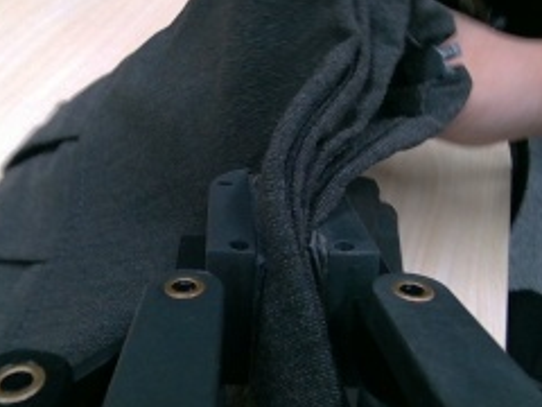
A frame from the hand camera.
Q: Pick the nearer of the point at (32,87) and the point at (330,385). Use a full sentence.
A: Comparing the point at (32,87) with the point at (330,385), the nearer to the camera is the point at (330,385).
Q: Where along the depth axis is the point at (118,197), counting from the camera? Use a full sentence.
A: Along the camera's viewing axis, the point at (118,197) is 248 millimeters out.
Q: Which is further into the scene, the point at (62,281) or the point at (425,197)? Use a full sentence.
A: Between the point at (62,281) and the point at (425,197), the one lying at greater depth is the point at (425,197).
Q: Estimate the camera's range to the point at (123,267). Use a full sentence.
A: The distance from the camera to the point at (123,267) is 230 millimeters.
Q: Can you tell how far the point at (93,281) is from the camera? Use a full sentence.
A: The point at (93,281) lies at roughly 228 millimeters from the camera.
